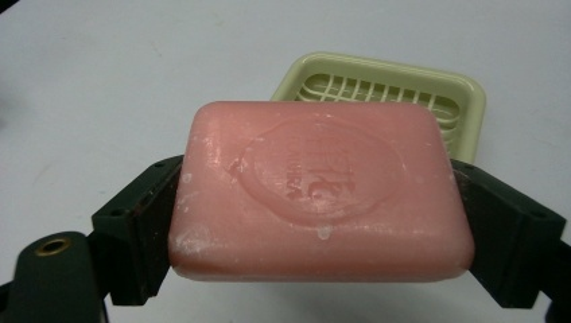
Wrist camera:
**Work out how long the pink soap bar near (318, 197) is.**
My estimate is 7.2 centimetres.

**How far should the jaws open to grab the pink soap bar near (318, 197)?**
I'd estimate 4.9 centimetres.

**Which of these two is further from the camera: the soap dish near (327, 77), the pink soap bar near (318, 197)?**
It would be the soap dish.

